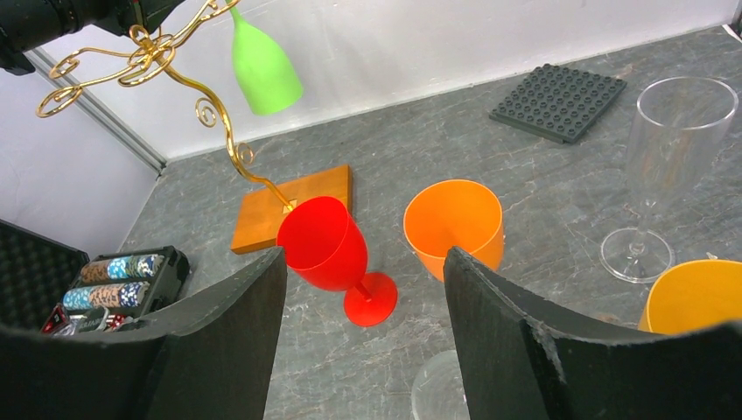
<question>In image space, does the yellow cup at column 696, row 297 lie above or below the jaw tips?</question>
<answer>below</answer>
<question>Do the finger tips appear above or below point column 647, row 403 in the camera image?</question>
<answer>above</answer>
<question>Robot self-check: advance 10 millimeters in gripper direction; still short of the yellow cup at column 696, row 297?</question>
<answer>yep</answer>
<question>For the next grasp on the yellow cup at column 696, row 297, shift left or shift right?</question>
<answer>right</answer>
